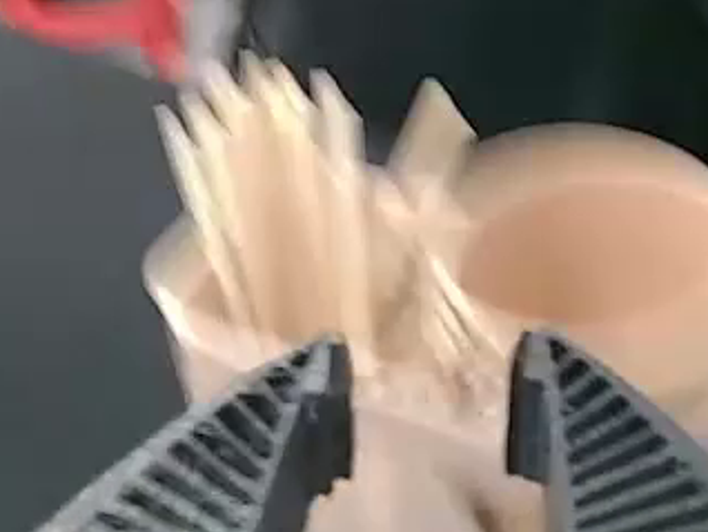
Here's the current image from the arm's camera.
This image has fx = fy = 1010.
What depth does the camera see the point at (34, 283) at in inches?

18.6

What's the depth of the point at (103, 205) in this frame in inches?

20.1

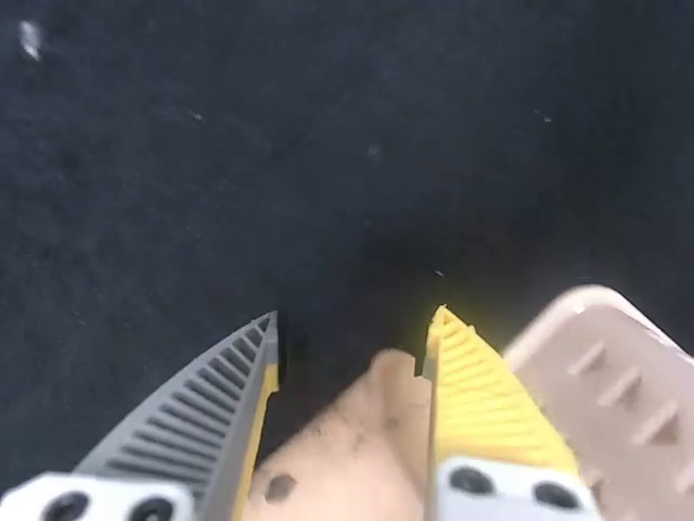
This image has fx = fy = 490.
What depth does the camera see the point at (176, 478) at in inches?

3.1

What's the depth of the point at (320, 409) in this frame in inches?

7.2

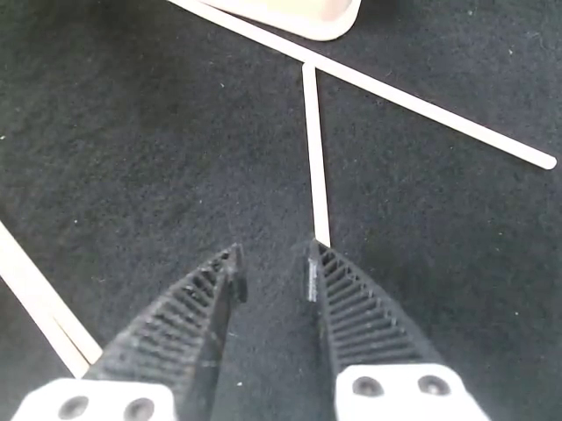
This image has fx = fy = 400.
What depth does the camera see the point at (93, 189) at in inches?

6.8

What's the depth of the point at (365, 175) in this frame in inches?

7.1

